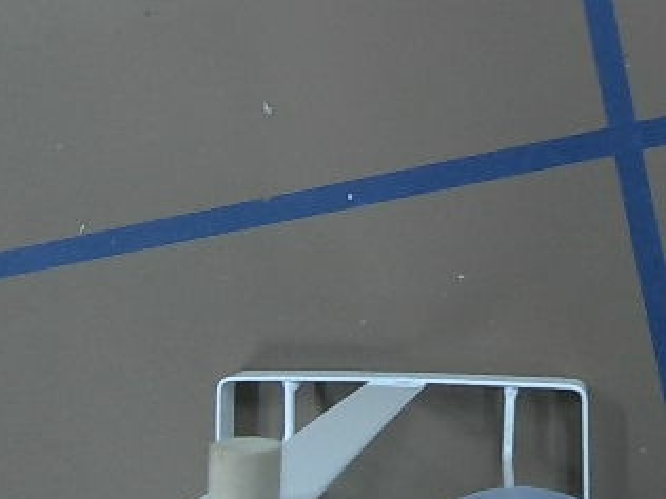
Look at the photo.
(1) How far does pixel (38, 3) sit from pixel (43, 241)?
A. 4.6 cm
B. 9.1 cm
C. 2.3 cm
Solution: B. 9.1 cm
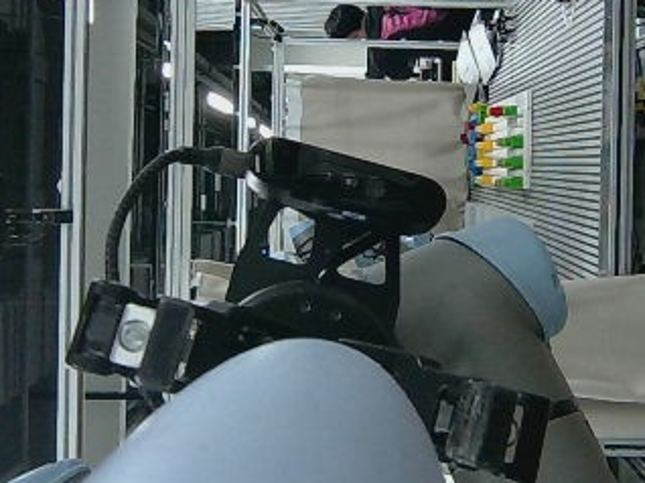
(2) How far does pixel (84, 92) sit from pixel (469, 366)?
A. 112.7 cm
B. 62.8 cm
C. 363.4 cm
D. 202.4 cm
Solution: A. 112.7 cm
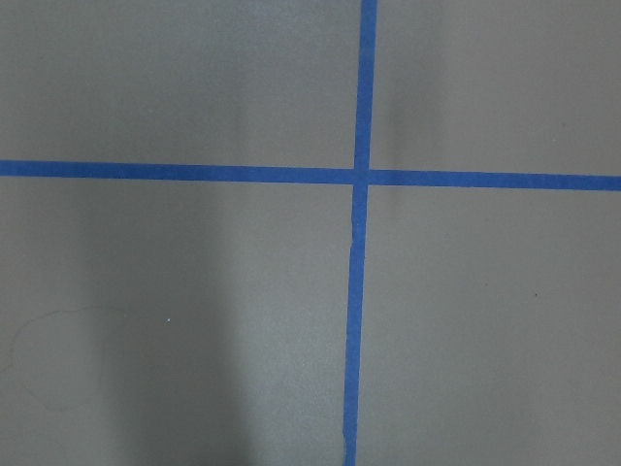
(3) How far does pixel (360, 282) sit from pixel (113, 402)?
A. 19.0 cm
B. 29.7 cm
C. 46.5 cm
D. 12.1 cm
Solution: A. 19.0 cm
